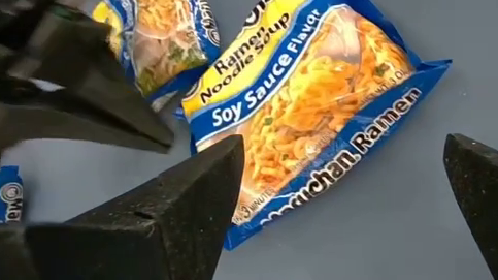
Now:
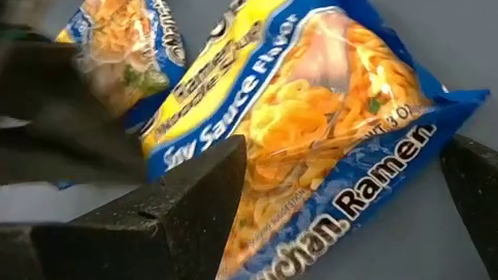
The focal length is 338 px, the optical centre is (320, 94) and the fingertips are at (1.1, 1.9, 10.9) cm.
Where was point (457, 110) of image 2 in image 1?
[432, 72]
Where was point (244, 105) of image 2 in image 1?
[282, 75]
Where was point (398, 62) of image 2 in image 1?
[392, 44]
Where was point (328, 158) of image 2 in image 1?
[348, 110]
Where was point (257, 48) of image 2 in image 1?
[287, 33]
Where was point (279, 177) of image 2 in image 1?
[314, 123]
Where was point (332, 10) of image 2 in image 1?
[344, 7]
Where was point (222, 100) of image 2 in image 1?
[261, 72]
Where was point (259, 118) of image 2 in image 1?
[296, 83]
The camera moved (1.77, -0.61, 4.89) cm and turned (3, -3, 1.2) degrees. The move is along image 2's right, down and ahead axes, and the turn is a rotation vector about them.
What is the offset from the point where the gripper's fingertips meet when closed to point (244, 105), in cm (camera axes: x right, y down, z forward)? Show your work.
Same point in image 1: (282, 75)
Lens distortion: small
Without the rotation = (282, 75) rotated by (-3, 3, -1.2) degrees = (300, 93)
Shift in x = 300 - 244 = 56 px
Pixels from centre = 300 - 320 = -20 px
Depth = (focal length × move right - pixels from centre × move ahead) / shift = (338 × 1.77 - (-20) × 4.89) / 56 = (598.26 - (-97.8)) / 56 = 696.06 / 56 = 12.4 cm
Right of the camera = (x - centre x) × depth / focal length = (244 - 320) × 12.4 / 338 = -2.8 cm
Down from the camera = (y - centre y) × depth / focal length = (105 - 94) × 12.4 / 338 = 0.4 cm
Offset = (right, down, depth) - fingertips = (-2.8, 0.4, 12.4) - (1.1, 1.9, 10.9) = (-3.9, -1.5, 1.5) cm
Between the fingers? no
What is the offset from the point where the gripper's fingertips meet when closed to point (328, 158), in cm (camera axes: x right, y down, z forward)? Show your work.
Same point in image 1: (348, 110)
Lens distortion: small
Without the rotation = (348, 110) rotated by (-3, 3, -1.2) degrees = (367, 127)
Shift in x = 367 - 328 = 39 px
Pixels from centre = 367 - 320 = 47 px
Depth = (focal length × move right - pixels from centre × move ahead) / shift = (338 × 1.77 - 47 × 4.89) / 39 = (598.26 - 229.83) / 39 = 368.43 / 39 = 9.4 cm
Right of the camera = (x - centre x) × depth / focal length = (328 - 320) × 9.4 / 338 = 0.2 cm
Down from the camera = (y - centre y) × depth / focal length = (158 - 94) × 9.4 / 338 = 1.8 cm
Offset = (right, down, depth) - fingertips = (0.2, 1.8, 9.4) - (1.1, 1.9, 10.9) = (-0.9, -0.1, -1.5) cm
Between the fingers? yes
